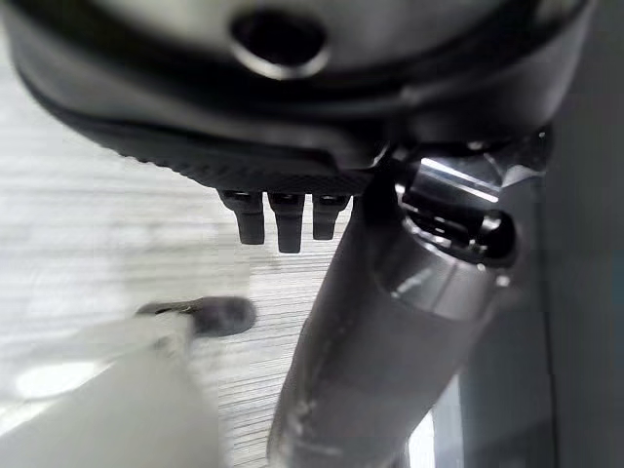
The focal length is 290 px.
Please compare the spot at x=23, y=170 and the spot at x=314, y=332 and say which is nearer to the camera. Of the spot at x=23, y=170 and the spot at x=314, y=332, the shallower in depth is the spot at x=314, y=332.
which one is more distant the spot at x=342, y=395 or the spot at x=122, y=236 Given the spot at x=342, y=395 and the spot at x=122, y=236, the farther one from the lens is the spot at x=122, y=236.
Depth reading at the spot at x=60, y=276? In this image, the depth of the spot at x=60, y=276 is roughly 48.3 cm.
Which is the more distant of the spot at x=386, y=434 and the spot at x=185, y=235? Of the spot at x=386, y=434 and the spot at x=185, y=235, the one sitting further away is the spot at x=185, y=235.
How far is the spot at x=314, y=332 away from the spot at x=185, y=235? The Euclidean distance from the spot at x=314, y=332 to the spot at x=185, y=235 measures 53.1 cm.
